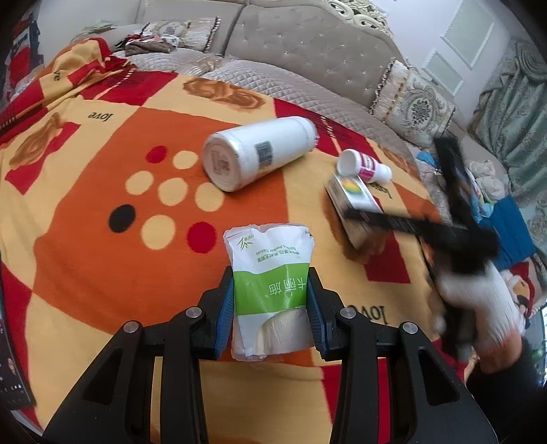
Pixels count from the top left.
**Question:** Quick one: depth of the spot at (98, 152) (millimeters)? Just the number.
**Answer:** 193

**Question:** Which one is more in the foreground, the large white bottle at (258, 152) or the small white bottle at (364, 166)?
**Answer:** large white bottle

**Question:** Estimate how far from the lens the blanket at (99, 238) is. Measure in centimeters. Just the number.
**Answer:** 14.3

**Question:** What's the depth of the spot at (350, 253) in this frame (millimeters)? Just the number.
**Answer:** 238

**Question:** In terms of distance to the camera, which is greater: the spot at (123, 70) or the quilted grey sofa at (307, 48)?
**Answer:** quilted grey sofa at (307, 48)

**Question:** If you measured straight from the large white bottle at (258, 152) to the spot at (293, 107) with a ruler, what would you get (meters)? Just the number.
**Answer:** 0.338

